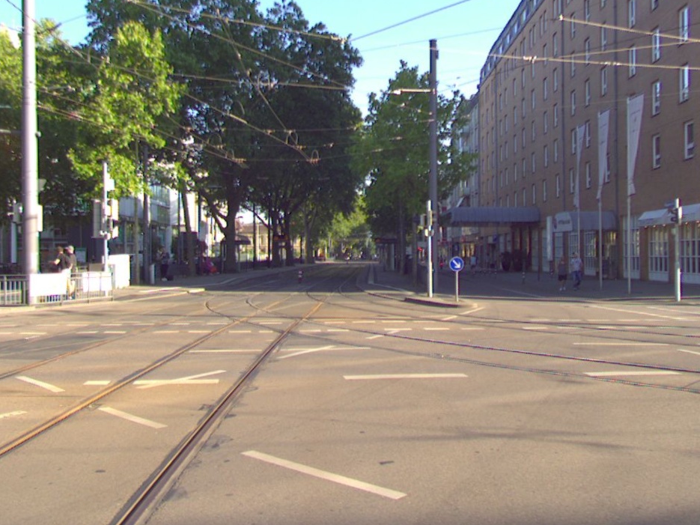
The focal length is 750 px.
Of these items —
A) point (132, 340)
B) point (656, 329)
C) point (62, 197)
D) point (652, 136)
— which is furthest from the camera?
point (62, 197)

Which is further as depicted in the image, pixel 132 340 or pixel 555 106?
pixel 555 106

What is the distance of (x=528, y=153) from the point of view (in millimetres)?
68605

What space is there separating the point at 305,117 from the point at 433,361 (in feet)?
135

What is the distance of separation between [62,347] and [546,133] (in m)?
54.5

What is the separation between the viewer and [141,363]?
36.1ft

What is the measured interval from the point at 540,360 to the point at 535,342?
2224mm

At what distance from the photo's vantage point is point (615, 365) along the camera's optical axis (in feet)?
35.5

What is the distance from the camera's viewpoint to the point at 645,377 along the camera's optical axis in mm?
9550

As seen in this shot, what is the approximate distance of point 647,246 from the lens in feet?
136

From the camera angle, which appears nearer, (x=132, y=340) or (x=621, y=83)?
(x=132, y=340)

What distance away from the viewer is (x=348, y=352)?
40.2 ft

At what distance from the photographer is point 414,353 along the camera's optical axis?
39.8ft

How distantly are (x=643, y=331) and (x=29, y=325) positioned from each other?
1423 cm

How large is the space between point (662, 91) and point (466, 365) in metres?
33.3

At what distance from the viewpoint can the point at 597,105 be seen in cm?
4910

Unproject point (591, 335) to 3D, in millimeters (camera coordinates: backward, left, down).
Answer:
(-15064, -4775, 1396)

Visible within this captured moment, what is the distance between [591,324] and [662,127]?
82.2ft

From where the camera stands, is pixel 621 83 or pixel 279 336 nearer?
pixel 279 336

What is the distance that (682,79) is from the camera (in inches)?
1460

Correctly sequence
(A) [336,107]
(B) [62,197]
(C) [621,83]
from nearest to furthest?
(C) [621,83]
(A) [336,107]
(B) [62,197]

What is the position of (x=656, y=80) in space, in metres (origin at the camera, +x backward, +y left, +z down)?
(-39.51, -16.00, -9.29)

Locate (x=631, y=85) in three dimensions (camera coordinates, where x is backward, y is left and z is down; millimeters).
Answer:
(-43014, -16033, -9839)
